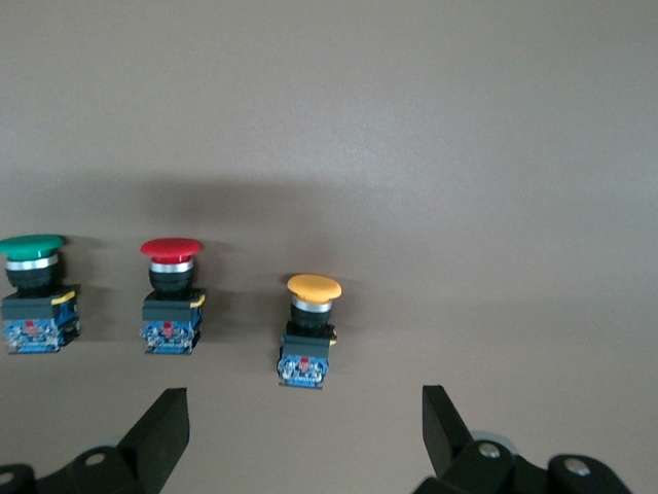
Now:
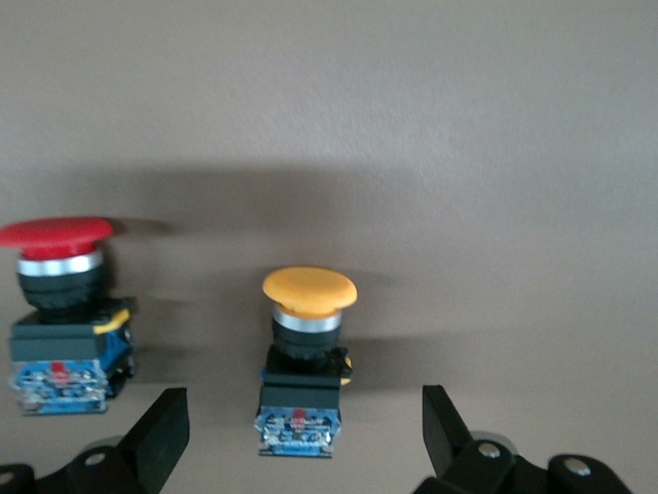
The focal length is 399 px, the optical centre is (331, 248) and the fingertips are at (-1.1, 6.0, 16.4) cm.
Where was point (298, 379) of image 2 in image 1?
[305, 339]
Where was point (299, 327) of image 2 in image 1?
[307, 308]
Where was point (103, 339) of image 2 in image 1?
[192, 310]
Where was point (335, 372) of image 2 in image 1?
[327, 337]
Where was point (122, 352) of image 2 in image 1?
[198, 321]
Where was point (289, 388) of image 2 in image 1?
[299, 344]
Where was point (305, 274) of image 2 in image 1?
[312, 278]
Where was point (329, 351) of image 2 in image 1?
[324, 324]
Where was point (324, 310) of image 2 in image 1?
[322, 299]
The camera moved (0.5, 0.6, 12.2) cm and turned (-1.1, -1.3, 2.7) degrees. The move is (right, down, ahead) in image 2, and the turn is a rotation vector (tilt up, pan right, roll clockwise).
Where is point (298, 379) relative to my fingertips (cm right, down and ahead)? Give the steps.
Same point in image 1: (305, 339)
Lens distortion: small
With the camera's turn undone = (305, 339) rotated by (1.1, 1.3, -2.7) degrees = (318, 332)
Shift in y = 332 - 379 = -47 px
Pixels from centre = 332 - 248 = 84 px
Depth = (focal length × move down - pixels from centre × move ahead) / shift = (399 × 0.6 - 84 × 12.2) / (-47) = (239.4 - 1024.8) / (-47) = -785.4 / (-47) = 16.7 cm
Right of the camera = (x - centre x) × depth / focal length = (298 - 331) × 16.7 / 399 = -1.4 cm
Down from the camera = (y - centre y) × depth / focal length = (379 - 248) × 16.7 / 399 = 5.5 cm
From the fingertips = (right, down, depth) - fingertips = (-1.4, 5.5, 16.7) - (-1.1, 6.0, 16.4) = (-0.3, -0.5, 0.3) cm
Between the fingers? yes
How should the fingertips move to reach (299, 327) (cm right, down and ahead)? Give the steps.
Same point in image 1: (307, 308)
Lens distortion: small
With the camera's turn undone = (307, 308) rotated by (1.1, 1.3, -2.7) degrees = (319, 301)
Shift in y = 301 - 327 = -26 px
Pixels from centre = 301 - 248 = 53 px
Depth = (focal length × move down - pixels from centre × move ahead) / shift = (399 × 0.6 - 53 × 12.2) / (-26) = (239.4 - 646.6) / (-26) = -407.2 / (-26) = 15.7 cm
Right of the camera = (x - centre x) × depth / focal length = (299 - 331) × 15.7 / 399 = -1.3 cm
Down from the camera = (y - centre y) × depth / focal length = (327 - 248) × 15.7 / 399 = 3.1 cm
From the fingertips = (right, down, depth) - fingertips = (-1.3, 3.1, 15.7) - (-1.1, 6.0, 16.4) = (-0.2, -2.9, -0.7) cm
Between the fingers? no
